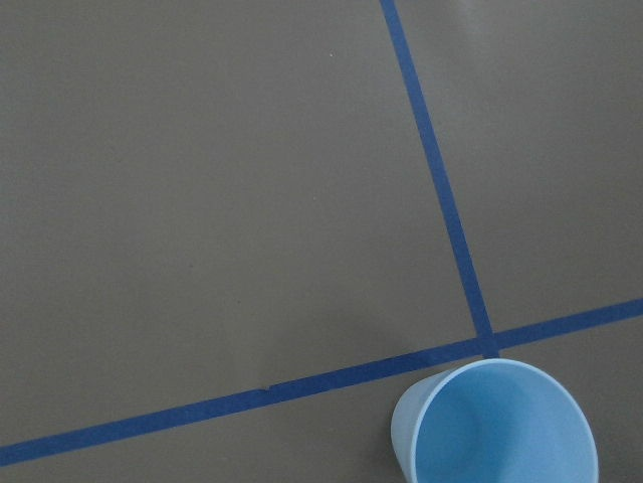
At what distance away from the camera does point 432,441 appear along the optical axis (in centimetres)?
25.9

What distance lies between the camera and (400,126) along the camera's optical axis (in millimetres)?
307

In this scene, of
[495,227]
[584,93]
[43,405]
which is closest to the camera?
[43,405]

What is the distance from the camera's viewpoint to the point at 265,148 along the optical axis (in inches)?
11.68

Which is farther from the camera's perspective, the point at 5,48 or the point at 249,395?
the point at 5,48

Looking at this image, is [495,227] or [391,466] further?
[495,227]

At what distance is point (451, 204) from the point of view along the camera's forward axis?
0.296 metres

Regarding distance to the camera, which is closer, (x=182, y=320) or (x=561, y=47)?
(x=182, y=320)

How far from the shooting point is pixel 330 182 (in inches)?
11.58

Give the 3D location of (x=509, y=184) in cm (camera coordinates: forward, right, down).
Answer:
(30.3, 12.2, -3.8)

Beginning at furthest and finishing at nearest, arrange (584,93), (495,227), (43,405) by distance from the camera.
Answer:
(584,93), (495,227), (43,405)

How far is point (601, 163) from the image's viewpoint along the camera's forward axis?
0.311 m

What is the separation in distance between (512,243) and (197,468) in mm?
227

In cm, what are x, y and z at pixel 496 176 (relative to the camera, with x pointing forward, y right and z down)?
(30.4, 11.4, -4.4)

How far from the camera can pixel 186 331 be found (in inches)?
10.50

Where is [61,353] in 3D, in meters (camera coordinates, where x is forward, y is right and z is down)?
(0.259, -0.145, 0.061)

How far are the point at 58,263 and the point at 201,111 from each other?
0.413 feet

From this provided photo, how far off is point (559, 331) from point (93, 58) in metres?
0.340

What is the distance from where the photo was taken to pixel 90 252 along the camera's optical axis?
27.3 centimetres

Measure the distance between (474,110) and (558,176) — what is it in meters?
0.070

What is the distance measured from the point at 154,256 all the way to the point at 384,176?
149 millimetres

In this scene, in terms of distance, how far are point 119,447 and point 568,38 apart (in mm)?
393

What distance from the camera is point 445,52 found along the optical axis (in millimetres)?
324
